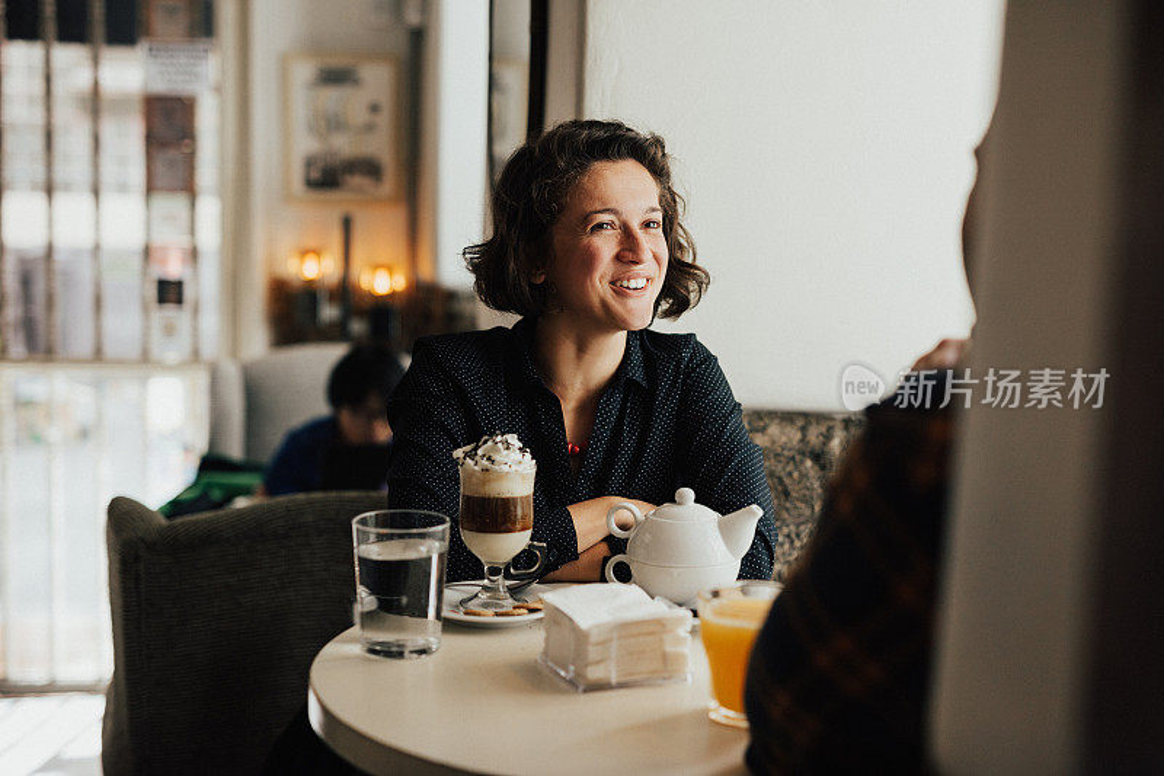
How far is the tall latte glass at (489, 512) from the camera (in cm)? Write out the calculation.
Edges: (493, 435), (502, 612)
Real span ≈ 20.4 cm
Span in pixels = √((502 - 493)² + (612 - 435)²) = 177 px
Focal length ≈ 960 px
Depth = focal length × real span / span in pixels = 960 × 20.4 / 177 = 110.6 cm
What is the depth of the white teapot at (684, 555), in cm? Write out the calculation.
Edges: (606, 516), (762, 516)
Real span ≈ 17.8 cm
Span in pixels = 762 - 606 = 156 px
Depth = focal length × real span / span in pixels = 960 × 17.8 / 156 = 109.5 cm
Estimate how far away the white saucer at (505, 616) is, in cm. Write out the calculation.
Edges: (442, 602), (543, 609)
Real span ≈ 11.4 cm
Span in pixels = √((543 - 442)² + (609 - 602)²) = 101 px
Depth = focal length × real span / span in pixels = 960 × 11.4 / 101 = 108.4 cm
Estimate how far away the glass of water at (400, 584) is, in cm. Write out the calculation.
Edges: (400, 510), (400, 658)
Real span ≈ 15.1 cm
Span in pixels = 658 - 510 = 148 px
Depth = focal length × real span / span in pixels = 960 × 15.1 / 148 = 97.9 cm
